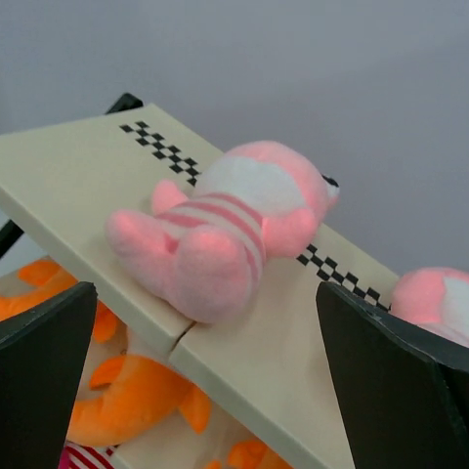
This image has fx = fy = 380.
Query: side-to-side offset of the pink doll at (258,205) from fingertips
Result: About 3.3 cm right, I think.
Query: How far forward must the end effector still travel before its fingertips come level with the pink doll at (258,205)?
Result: Close to 10.3 cm.
